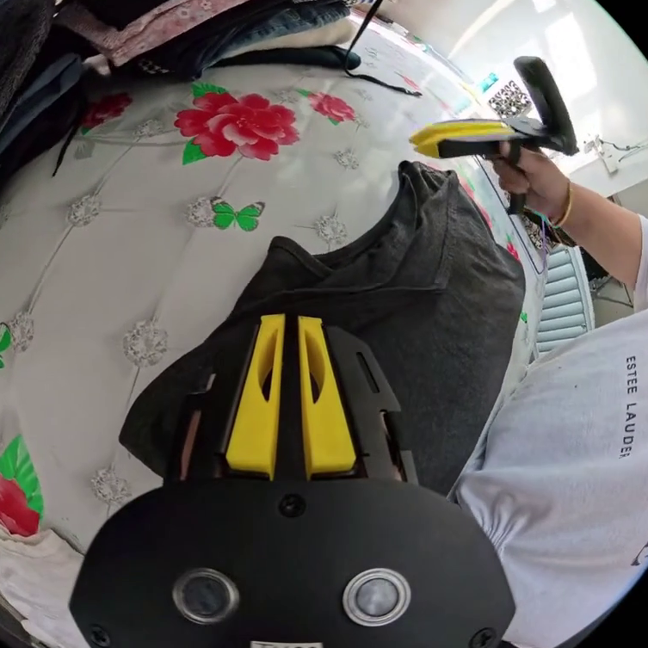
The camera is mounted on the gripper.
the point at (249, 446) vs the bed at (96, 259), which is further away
The bed at (96, 259).
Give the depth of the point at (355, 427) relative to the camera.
7.2 centimetres.
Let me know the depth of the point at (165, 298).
16.9 centimetres.
